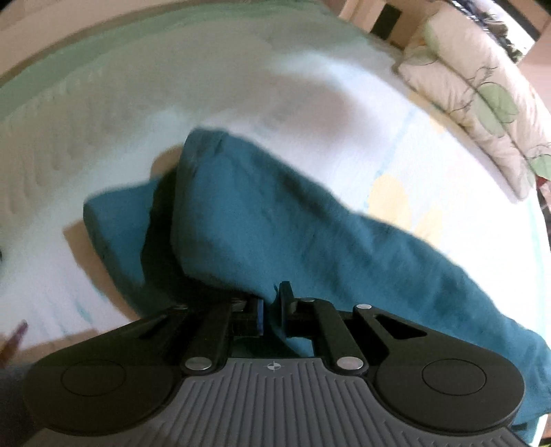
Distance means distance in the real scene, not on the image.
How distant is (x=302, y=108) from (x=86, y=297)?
36.9 centimetres

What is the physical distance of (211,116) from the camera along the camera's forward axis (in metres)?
0.298

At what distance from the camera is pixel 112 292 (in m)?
0.175

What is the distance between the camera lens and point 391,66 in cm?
62.1

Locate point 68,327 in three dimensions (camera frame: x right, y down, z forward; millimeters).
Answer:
(-174, 84, 150)

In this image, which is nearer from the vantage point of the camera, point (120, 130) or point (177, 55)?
point (120, 130)

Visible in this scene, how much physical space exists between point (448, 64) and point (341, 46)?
316 mm

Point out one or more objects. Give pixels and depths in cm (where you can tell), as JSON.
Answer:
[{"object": "pale bedsheet", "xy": [310, 96], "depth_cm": 38.4}, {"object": "leaf-patterned pillow", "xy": [482, 89]}]

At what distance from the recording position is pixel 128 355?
2.25 inches

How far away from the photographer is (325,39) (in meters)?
0.563

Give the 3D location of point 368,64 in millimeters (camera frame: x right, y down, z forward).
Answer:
(255, -450, 562)

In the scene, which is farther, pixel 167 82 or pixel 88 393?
pixel 167 82

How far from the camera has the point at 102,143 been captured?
0.236m

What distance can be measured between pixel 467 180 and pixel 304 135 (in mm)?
398

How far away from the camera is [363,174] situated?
12.86 inches

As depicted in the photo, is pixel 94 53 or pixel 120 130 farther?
pixel 94 53

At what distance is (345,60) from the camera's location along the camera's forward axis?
524 millimetres

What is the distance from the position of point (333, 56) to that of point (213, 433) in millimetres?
675
